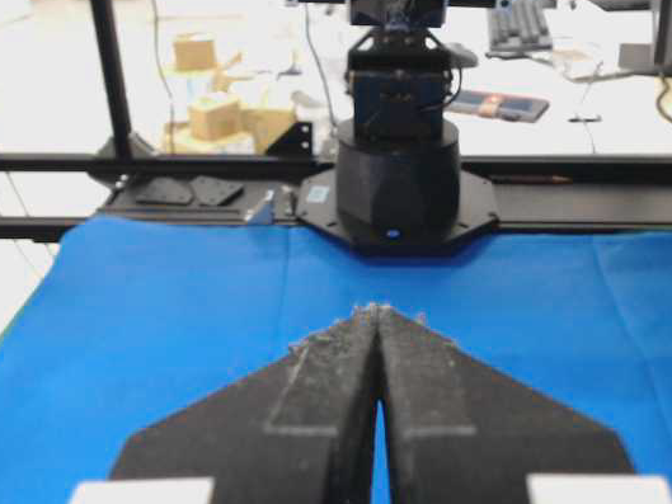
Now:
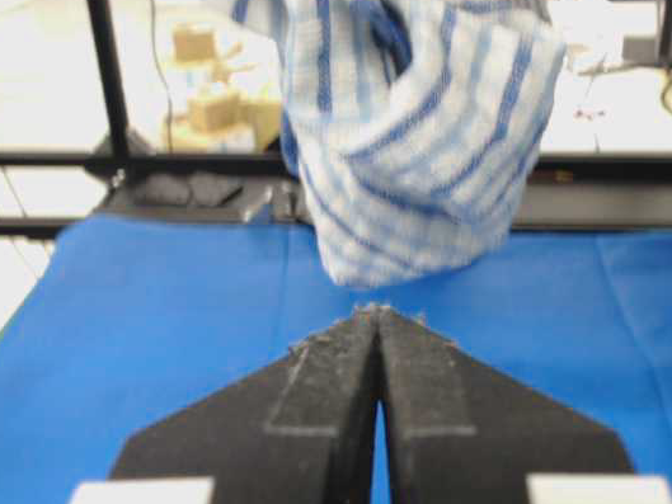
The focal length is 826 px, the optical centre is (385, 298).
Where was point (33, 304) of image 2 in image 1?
[37, 301]
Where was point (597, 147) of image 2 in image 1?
[593, 151]
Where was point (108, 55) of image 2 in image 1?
[111, 59]
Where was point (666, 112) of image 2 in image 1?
[661, 117]
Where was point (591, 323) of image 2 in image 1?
[587, 319]
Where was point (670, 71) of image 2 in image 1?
[665, 78]
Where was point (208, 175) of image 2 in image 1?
[210, 178]
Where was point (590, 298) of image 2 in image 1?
[585, 296]
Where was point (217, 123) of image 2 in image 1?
[218, 131]
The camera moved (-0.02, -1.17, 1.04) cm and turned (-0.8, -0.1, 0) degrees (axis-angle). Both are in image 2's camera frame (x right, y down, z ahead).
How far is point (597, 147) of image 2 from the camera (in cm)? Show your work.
Match in image 1: (593, 151)
Lens distortion: small
With the camera's turn undone = (593, 151) rotated by (0.8, 0.1, 0) degrees = (595, 139)
Shift in y = 139 - 147 = -8 px, too small to triangulate
Estimated depth ≈ 104.6 cm
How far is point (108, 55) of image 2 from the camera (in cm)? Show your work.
Match in image 1: (111, 59)
Lens distortion: small
With the camera's turn undone = (111, 59) rotated by (0.8, 0.1, 0) degrees = (111, 47)
Shift in y = 47 - 55 = -8 px, too small to triangulate
Estimated depth ≈ 89.6 cm
